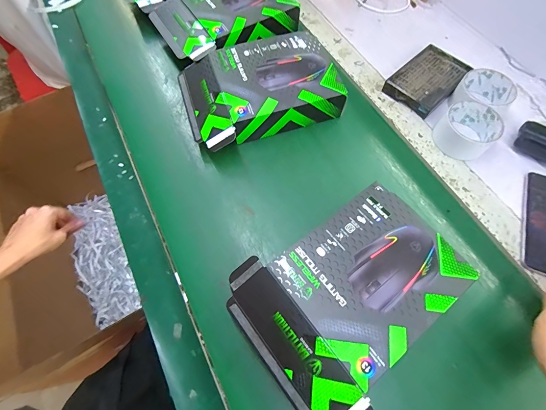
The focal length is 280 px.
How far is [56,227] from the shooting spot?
494mm

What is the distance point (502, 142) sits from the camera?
448mm

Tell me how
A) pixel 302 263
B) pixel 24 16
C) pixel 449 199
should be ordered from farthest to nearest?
pixel 24 16 → pixel 449 199 → pixel 302 263

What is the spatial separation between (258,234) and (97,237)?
0.89 m

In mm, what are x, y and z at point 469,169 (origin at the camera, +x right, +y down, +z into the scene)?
(301, -54, 433)

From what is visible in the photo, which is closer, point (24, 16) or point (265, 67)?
point (265, 67)

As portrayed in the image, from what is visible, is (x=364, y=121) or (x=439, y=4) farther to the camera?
(x=439, y=4)

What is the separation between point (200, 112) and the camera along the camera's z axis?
44.2 cm

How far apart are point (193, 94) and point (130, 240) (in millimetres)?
247

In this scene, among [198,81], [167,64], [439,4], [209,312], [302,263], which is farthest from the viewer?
[439,4]

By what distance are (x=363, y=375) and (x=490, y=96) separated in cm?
48.9

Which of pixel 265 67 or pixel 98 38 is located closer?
pixel 265 67

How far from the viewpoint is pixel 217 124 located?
42.3 centimetres

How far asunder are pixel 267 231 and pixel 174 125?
0.24m

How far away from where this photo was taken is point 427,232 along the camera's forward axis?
33.3cm

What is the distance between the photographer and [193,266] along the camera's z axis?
0.39m

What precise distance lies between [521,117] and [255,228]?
1.540ft

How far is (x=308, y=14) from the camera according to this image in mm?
580

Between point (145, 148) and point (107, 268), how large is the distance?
713 millimetres

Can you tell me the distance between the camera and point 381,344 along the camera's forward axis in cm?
29.1

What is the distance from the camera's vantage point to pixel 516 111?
1.539 feet

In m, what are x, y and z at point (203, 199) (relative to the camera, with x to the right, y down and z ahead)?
(-0.104, -0.008, 0.426)

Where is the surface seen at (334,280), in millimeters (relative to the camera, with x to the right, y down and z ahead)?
(68, 84, 315)
